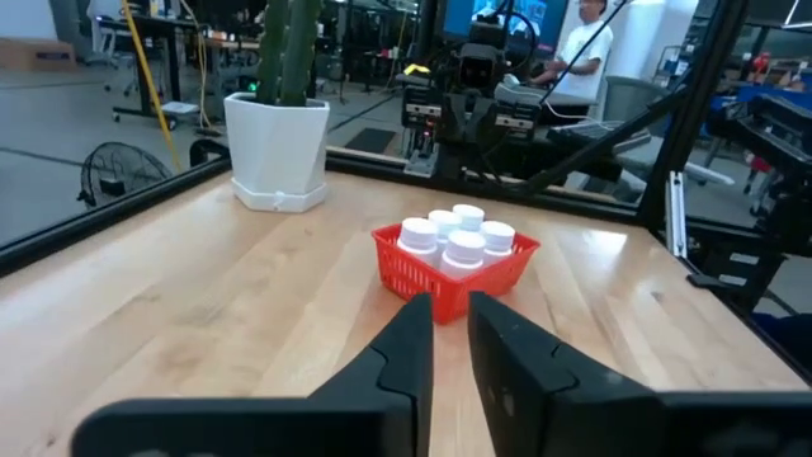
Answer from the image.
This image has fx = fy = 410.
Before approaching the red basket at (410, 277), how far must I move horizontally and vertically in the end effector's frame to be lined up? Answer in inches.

The gripper should go 0.4in left and 4.5in down.

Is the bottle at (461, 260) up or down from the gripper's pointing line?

Shift down.

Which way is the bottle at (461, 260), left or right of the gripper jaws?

My answer: right.

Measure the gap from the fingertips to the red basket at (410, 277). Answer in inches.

Roughly 10.9in.

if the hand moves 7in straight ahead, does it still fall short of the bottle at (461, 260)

Yes

